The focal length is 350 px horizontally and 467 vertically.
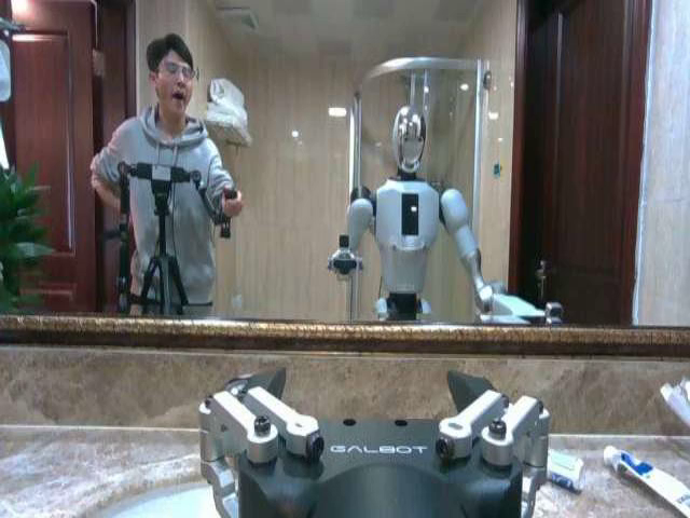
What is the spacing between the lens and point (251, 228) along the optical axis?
8.175 ft

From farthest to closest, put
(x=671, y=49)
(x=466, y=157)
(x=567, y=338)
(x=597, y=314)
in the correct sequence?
(x=466, y=157) > (x=597, y=314) > (x=671, y=49) > (x=567, y=338)

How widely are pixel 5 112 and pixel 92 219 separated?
1.636 ft

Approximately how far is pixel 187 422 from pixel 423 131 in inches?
43.51

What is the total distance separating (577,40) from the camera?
141.2 cm

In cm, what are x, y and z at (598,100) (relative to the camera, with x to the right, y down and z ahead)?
(90.1, -45.3, 128.2)

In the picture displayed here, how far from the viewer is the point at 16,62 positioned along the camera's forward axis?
1.584 meters

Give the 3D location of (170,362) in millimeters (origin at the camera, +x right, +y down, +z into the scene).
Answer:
(-362, 144, 699)

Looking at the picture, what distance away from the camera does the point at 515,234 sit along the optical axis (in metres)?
1.661

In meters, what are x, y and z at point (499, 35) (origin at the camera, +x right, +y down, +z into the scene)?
(0.796, -0.935, 1.892)

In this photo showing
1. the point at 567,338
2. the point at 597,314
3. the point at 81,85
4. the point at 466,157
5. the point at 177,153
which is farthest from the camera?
the point at 466,157

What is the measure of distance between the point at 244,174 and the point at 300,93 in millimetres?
605

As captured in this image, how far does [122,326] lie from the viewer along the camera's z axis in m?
0.686

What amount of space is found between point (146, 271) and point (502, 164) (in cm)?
170.2

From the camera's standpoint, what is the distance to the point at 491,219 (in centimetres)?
195.7

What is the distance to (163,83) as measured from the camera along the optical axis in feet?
4.316

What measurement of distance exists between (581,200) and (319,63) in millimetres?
1895

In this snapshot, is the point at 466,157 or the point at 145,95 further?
the point at 466,157

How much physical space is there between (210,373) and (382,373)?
1.122 feet

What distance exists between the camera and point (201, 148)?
1474 mm

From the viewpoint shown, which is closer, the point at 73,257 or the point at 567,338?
the point at 567,338

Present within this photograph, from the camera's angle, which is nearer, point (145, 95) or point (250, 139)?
point (145, 95)

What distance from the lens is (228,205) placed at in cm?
135.0
